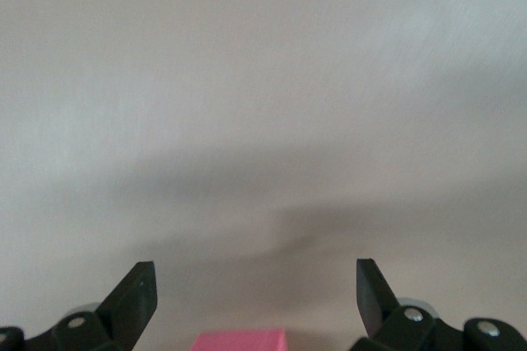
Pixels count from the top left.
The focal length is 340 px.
What lateral offset separates the pink block located at (245,337) from the gripper's fingertips? Report lengths in cm.
Around 1.1 centimeters left.
how far ahead along the gripper direction is the pink block located at (245,337)
Report lengths in cm.
It's 5.2 centimeters.
Tell me the up/down offset of the pink block located at (245,337) relative to the end effector's line of sight in the wrist image. Report lengths in cm.
Moving 7.7 centimeters down aligns it.
